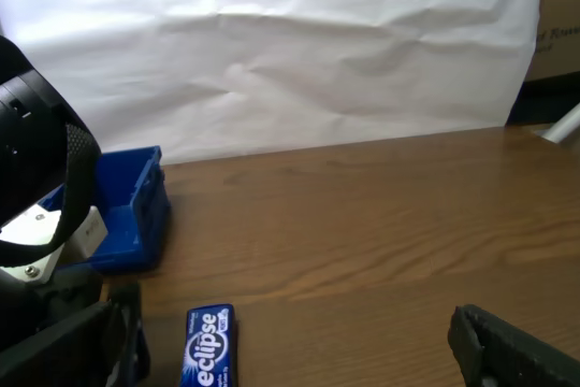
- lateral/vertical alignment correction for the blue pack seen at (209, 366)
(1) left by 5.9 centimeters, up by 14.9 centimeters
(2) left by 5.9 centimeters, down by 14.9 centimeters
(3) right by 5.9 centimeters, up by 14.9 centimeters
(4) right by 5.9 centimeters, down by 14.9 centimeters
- (2)
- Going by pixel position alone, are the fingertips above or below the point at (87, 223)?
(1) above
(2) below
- (2)
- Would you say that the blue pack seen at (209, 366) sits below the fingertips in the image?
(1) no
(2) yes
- (2)
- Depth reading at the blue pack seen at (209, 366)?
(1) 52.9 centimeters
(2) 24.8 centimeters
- (2)
